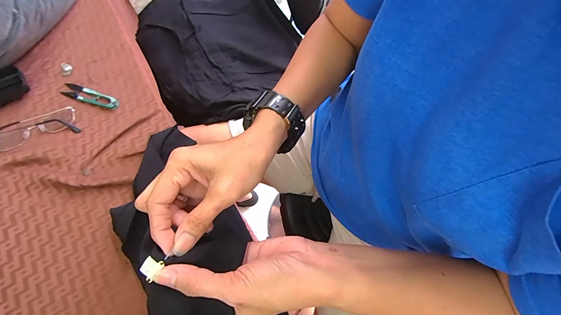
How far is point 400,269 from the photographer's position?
240 millimetres

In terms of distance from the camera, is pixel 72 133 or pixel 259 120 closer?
pixel 259 120

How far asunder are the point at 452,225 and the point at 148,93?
0.465 meters

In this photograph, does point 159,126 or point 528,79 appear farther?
point 159,126

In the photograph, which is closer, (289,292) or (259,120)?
(289,292)

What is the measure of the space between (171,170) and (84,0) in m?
0.516

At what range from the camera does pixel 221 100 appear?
0.545 metres

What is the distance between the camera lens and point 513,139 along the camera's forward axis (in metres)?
0.187

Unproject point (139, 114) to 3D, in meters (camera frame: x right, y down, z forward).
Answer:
(-0.233, -0.072, 0.436)

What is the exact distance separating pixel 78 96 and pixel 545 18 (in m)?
0.568

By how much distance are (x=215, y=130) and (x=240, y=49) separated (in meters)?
0.194

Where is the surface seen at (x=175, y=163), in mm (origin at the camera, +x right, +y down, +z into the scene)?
(-88, 5, 222)

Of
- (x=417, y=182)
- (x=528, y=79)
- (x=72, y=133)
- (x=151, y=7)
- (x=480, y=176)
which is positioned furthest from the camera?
(x=151, y=7)

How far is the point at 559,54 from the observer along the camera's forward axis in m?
0.154

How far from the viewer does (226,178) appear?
22.5 centimetres

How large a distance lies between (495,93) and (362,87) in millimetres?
116

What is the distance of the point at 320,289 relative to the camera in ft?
0.669

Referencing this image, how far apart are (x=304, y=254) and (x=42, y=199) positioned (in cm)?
40.5

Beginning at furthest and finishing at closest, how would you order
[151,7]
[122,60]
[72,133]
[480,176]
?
[151,7] → [122,60] → [72,133] → [480,176]

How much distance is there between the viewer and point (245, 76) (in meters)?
0.574

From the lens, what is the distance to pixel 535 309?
0.221m

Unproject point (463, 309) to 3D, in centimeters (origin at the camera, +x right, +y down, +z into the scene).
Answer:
(15.8, 13.2, 22.9)

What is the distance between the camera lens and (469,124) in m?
0.196
